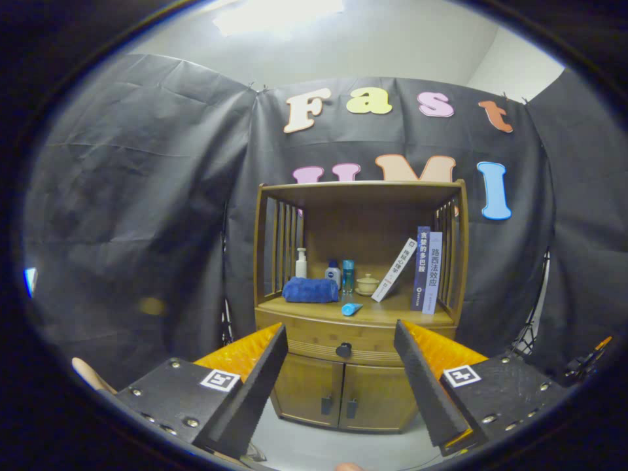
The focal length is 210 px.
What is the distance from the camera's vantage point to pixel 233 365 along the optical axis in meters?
0.082

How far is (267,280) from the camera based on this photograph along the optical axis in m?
0.906

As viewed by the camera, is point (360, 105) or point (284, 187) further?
point (360, 105)

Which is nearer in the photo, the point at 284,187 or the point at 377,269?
the point at 284,187

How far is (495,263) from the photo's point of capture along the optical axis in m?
0.664

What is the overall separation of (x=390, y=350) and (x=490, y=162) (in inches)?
39.68

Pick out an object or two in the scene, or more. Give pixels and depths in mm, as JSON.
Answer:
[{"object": "leaning white book", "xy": [393, 270], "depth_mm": 610}, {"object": "dark round knob", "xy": [344, 350], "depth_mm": 429}, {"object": "folded blue cloth", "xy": [311, 290], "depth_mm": 619}, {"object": "white pump bottle", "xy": [301, 263], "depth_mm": 800}, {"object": "countertop", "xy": [386, 316], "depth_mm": 494}, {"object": "pale lidded bowl", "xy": [367, 284], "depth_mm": 699}]

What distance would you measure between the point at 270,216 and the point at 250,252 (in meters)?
0.201

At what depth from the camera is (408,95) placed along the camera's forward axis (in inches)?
34.23

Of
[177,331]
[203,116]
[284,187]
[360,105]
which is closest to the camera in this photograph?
[284,187]

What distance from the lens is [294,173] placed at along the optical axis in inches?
38.76

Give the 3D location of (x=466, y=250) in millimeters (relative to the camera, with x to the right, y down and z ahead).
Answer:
(340, 37, 394)

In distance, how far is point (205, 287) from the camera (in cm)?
82.2

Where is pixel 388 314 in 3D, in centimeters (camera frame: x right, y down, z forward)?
(19.3, 24.1, 50.4)

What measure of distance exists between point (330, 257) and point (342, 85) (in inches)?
46.66

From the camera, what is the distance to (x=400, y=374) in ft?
1.281

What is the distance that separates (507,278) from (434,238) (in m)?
0.587

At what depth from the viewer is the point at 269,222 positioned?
37.60 inches
